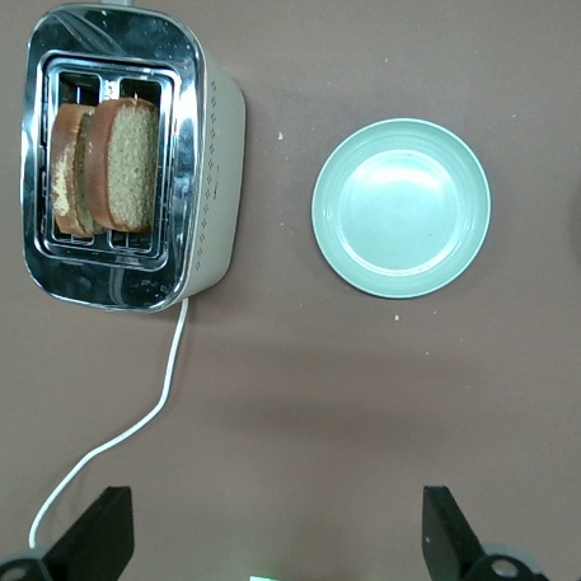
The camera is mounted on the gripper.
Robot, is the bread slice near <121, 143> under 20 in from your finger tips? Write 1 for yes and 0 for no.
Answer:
1
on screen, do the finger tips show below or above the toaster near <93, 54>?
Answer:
below
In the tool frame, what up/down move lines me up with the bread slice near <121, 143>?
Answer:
up: 6.8 in
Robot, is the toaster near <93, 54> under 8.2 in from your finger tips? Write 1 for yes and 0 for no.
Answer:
0
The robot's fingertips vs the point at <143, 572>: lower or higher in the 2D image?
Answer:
higher
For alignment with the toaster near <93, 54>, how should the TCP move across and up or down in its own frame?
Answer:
left: 6.5 in / up: 9.8 in
